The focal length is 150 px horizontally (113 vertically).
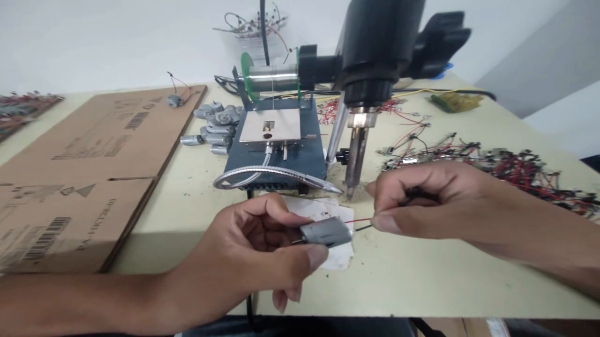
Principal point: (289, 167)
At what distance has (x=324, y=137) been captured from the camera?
0.902 ft

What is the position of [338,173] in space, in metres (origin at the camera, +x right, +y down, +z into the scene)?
(0.074, 0.013, 0.232)

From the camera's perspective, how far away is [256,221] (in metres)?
0.132

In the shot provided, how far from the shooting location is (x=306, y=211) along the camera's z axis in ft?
0.630

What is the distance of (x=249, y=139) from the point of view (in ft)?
0.526

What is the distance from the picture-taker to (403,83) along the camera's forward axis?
33.1cm

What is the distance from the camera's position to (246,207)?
127mm

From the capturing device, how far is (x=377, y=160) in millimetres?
240

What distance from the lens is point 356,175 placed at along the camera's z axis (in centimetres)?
8.7

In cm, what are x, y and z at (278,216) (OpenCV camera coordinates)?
(-0.8, 5.2, 12.1)

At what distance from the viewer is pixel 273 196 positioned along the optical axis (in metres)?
0.132

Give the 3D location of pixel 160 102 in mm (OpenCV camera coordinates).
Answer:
(-309, -208, 369)
